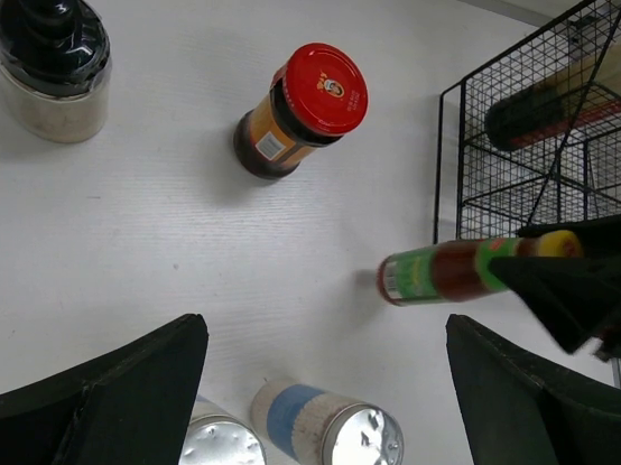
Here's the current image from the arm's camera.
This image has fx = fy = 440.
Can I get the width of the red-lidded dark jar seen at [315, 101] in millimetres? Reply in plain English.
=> The width across the red-lidded dark jar seen at [315, 101] works out to 56 mm.
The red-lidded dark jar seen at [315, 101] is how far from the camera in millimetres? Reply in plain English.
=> The red-lidded dark jar seen at [315, 101] has a depth from the camera of 300 mm.
